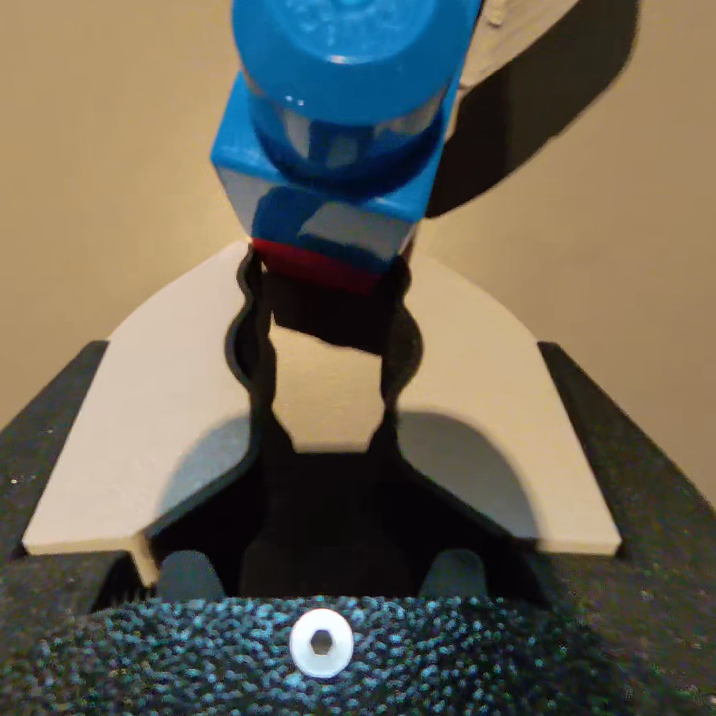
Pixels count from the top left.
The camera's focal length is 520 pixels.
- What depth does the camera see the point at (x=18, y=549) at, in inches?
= 2.5
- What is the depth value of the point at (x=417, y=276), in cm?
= 11.4
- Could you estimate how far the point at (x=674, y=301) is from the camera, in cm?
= 15.2
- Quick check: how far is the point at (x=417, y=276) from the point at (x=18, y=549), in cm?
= 8.5
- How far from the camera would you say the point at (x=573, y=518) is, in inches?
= 2.8
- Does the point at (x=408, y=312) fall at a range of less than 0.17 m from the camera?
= yes
